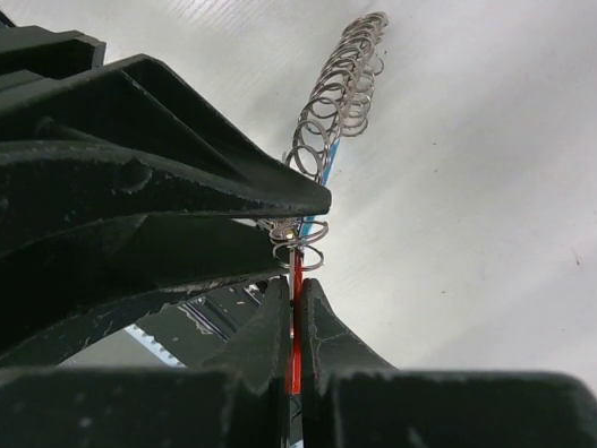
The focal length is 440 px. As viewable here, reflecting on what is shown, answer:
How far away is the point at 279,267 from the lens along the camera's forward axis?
0.160m

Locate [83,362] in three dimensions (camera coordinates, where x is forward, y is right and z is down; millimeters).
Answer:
(426, -209, 135)

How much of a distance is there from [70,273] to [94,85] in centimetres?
5.0

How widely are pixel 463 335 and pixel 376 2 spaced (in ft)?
0.923

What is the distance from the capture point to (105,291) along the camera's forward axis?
11.9 centimetres

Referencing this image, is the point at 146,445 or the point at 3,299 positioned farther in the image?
the point at 3,299

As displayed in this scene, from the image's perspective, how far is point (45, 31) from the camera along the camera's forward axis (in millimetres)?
127

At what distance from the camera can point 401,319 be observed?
1.273 feet

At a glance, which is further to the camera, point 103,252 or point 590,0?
point 590,0

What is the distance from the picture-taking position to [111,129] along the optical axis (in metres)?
0.125

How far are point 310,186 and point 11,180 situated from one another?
0.315 ft

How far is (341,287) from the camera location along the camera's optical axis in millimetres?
379

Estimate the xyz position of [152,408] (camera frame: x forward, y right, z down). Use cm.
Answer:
(3.2, -1.1, 1.4)

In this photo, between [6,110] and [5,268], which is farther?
[5,268]

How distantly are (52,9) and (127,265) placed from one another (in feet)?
0.867

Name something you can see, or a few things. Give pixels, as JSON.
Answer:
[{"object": "red-headed key", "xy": [296, 337]}]

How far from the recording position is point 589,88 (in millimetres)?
304

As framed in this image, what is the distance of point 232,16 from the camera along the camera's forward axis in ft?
0.985
